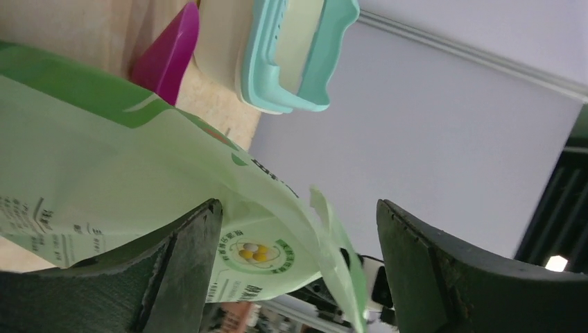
Estimate the distance between the camera and the point at [511, 83]. (in cm) Tell me briefly. Answer: 91.7 cm or so.
Guess how far the point at [546, 228] is from the lens. (in cm) Tell me briefly. Answer: Roughly 222.9 cm.
How far off is the point at [233, 60] from whoever took this picture? (in cm) Tell me briefly. Answer: Depth: 38.0 cm.
Would you say the point at [205, 194] or the point at [394, 260] is farther from the camera? Tell me briefly. Answer: The farther one is the point at [205, 194].
What's the camera's distance to the point at [482, 190]? (in cm) Tell me briefly. Answer: Around 95.1 cm.
How far is the point at [406, 155] from where the picture was taken? (in cm) Tell me briefly. Answer: I'd say 97.5 cm.
how far apart the point at [482, 190] and the point at [546, 228]
(in cm) Tell me briefly. Answer: Best guess: 184.6 cm.
